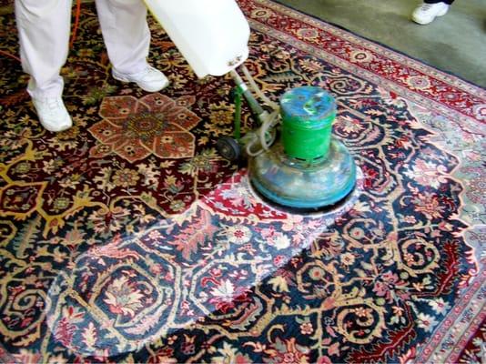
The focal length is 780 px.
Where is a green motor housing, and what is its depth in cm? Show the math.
Position in the image: (305, 155)
Opposite edges: (299, 208), (311, 86)
Apparent size = √((311 − 299)² + (208 − 86)²) = 123 px
Real size ≈ 45.7 cm
Distance = focal length × real size / apparent size = 780 × 45.7 / 123 = 289.8 cm
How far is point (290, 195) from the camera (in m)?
2.930
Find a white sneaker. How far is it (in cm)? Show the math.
Position in the image: (144, 78)
Opposite edges: (111, 74), (167, 82)
Apparent size = √((167 − 111)² + (82 − 74)²) = 57 px
Real size ≈ 25.7 cm
Distance = focal length × real size / apparent size = 780 × 25.7 / 57 = 351.7 cm
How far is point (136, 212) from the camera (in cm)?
300.1
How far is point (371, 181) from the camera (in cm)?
311.6
